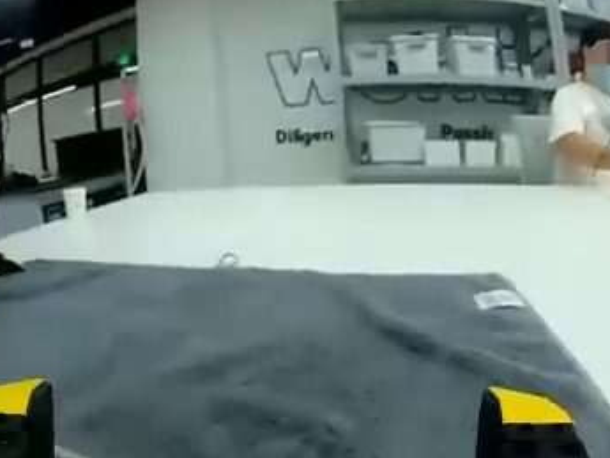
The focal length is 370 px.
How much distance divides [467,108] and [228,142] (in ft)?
6.40

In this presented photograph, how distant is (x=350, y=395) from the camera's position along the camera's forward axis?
23.6cm

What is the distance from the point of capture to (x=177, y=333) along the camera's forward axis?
31.9cm

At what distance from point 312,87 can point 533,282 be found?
2673 mm

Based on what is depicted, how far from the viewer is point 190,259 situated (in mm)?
555

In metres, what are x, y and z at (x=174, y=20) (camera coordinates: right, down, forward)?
(-1.038, -1.744, 2.617)

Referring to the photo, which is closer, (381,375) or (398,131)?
(381,375)

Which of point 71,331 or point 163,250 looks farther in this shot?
point 163,250

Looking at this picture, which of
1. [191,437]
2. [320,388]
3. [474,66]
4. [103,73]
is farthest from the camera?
[103,73]

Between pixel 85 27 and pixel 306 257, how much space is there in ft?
13.88

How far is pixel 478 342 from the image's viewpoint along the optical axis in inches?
11.28

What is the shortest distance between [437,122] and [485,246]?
2.43 m

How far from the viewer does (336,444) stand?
0.19m

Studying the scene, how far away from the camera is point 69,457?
0.16m

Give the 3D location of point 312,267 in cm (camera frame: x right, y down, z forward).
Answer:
(1.0, 5.2, 50.0)

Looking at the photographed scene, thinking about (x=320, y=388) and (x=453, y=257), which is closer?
(x=320, y=388)

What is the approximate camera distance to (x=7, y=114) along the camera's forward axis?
11.620 feet

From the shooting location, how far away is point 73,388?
0.736 ft

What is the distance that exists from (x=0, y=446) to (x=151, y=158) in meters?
3.17

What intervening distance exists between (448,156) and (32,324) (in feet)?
8.04

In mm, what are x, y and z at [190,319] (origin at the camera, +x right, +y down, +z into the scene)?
(-110, 89, 345)

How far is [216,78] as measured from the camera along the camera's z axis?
9.041ft

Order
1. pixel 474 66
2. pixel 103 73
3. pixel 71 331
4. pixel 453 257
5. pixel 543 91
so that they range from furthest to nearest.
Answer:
pixel 103 73
pixel 543 91
pixel 474 66
pixel 453 257
pixel 71 331
